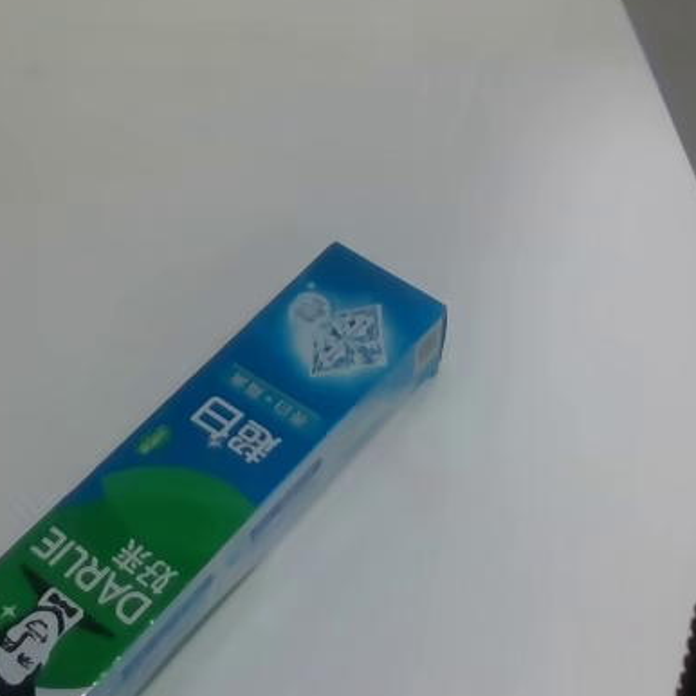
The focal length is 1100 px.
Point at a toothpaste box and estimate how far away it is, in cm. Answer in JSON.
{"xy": [67, 626], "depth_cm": 34.8}
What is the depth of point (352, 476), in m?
0.436
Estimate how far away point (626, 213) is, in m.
0.534
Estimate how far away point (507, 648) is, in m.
0.398
